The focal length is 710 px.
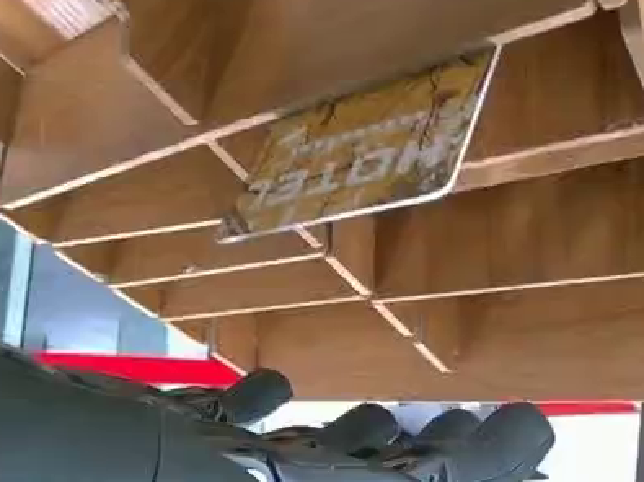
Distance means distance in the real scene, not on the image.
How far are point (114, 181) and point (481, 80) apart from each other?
0.508 feet

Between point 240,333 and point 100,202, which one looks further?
point 240,333

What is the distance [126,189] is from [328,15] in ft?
0.360

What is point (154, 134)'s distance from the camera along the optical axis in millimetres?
189

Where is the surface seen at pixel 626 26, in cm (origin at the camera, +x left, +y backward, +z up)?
(-5.3, -11.7, 3.7)

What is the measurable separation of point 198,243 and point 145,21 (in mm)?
91

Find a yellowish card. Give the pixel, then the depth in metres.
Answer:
[366, 145], 0.130 metres

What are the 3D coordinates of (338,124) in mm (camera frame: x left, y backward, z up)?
(-4, -143, 24)

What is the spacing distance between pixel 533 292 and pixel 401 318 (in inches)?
1.96

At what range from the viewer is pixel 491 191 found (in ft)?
0.672

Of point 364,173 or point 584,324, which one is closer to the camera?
point 364,173

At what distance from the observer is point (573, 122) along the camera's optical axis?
141 millimetres

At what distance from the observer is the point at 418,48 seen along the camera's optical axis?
0.445ft

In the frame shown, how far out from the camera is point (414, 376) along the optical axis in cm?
25.9

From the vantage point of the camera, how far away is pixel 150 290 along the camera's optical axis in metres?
0.277

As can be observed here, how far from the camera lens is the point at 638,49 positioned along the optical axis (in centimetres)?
11.9

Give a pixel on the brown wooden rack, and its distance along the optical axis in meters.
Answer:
(538, 258), 0.188 meters

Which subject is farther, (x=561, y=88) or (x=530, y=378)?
(x=530, y=378)

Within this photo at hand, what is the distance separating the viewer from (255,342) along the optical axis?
0.313 metres
